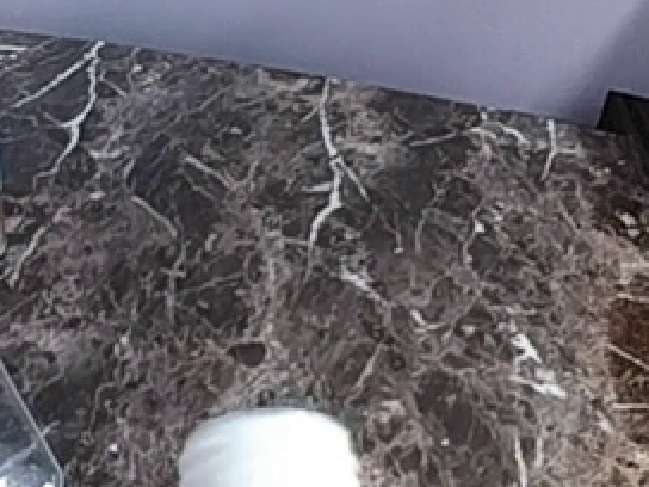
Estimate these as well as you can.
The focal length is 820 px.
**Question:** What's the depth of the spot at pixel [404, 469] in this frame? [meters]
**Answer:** 0.323 m.

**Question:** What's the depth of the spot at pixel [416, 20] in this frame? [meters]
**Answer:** 0.631 m.

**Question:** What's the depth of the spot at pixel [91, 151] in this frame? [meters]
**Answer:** 0.473 m.

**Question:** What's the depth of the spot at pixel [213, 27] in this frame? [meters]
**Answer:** 0.653 m.

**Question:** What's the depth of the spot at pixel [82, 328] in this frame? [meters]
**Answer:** 0.357 m.

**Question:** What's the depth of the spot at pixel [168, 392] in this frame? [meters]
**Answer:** 0.336 m.

